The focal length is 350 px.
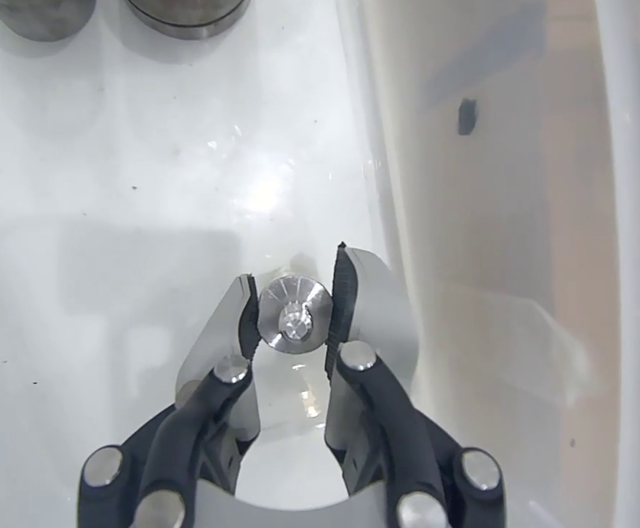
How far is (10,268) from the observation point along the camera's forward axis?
12.7 cm

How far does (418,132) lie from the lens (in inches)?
5.30

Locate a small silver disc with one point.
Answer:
(294, 325)

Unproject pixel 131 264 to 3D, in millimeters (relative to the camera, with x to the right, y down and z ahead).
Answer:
(-78, 0, 138)

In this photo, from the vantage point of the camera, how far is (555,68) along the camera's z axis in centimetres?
7.6

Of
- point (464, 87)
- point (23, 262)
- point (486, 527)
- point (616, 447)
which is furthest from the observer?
point (23, 262)

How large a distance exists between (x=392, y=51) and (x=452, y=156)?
2.18 inches

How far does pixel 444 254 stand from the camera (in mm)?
135

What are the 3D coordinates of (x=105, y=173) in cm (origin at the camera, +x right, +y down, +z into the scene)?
(-8.5, -3.6, 13.3)

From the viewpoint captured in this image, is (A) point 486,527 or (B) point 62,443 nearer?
(A) point 486,527

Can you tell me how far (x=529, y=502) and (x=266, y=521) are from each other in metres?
0.101

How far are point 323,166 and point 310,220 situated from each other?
24mm

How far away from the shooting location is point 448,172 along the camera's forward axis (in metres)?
0.122

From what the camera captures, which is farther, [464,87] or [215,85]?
[215,85]

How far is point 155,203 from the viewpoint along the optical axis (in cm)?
13.8

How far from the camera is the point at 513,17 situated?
0.083m

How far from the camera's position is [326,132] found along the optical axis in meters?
0.152

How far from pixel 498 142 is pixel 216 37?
0.114m
